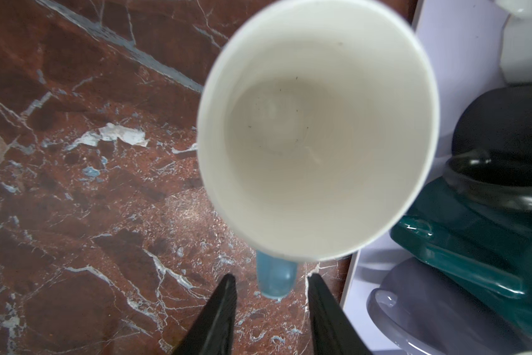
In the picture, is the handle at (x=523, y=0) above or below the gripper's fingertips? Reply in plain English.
In the picture, the handle at (x=523, y=0) is above the gripper's fingertips.
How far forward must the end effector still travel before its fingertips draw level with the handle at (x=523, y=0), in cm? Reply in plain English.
Counting only the direction the gripper points, the handle at (x=523, y=0) is ahead of the jaw tips by 11.3 centimeters.
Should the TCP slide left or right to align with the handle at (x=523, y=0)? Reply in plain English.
To grasp the handle at (x=523, y=0), the jaws have to slide right.
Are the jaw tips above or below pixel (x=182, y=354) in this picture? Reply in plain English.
In the picture, the jaw tips are above pixel (x=182, y=354).
